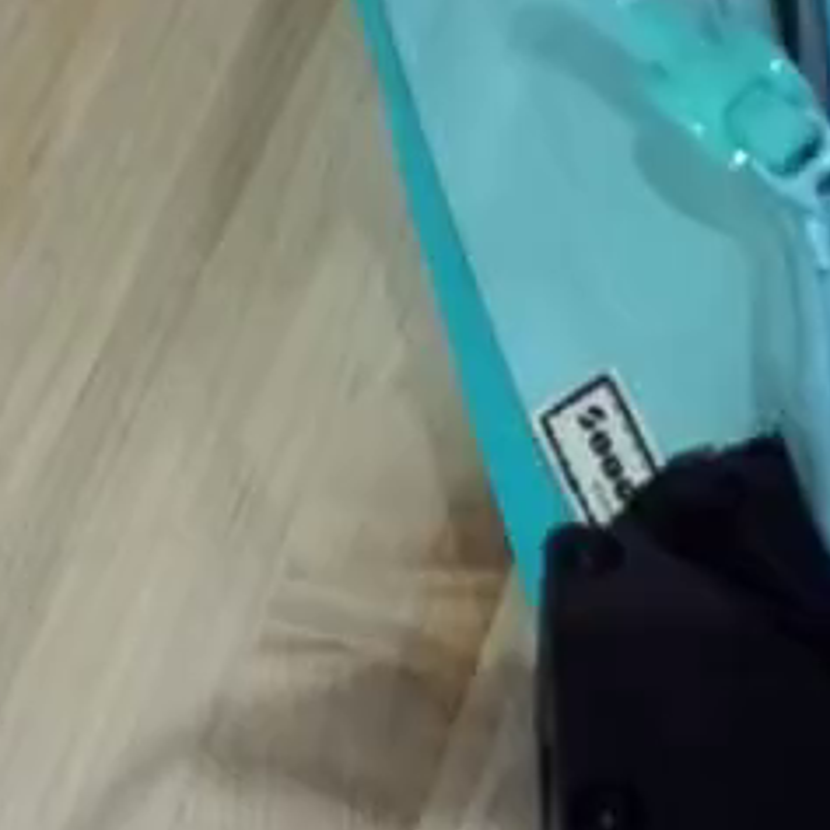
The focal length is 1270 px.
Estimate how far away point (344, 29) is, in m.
0.311
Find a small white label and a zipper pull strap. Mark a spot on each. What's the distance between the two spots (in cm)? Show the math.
Small white label: at (590, 425), depth ≈ 20.9 cm
Zipper pull strap: at (730, 89), depth ≈ 19.0 cm
Offset in the image plane ≈ 5.4 cm
Depth offset = 20.9 - 19.0 = 1.9 cm
Straight-line distance = √(offset in the image plane² + depth offset²) = √(5.4² + 1.9²) = 5.7 cm
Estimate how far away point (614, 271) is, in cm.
20.4
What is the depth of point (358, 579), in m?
0.270
